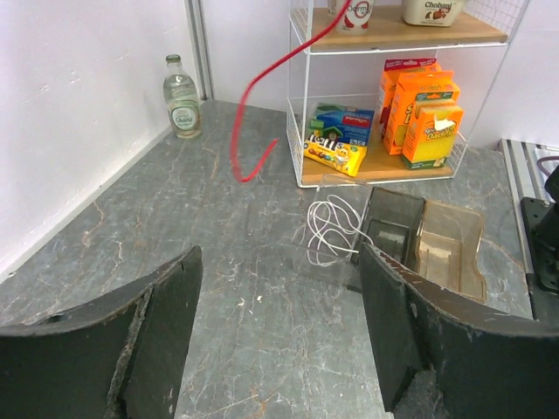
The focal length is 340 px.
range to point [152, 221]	22in
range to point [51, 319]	3in
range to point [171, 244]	21in
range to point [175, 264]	5in
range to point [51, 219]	22in
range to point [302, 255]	20in
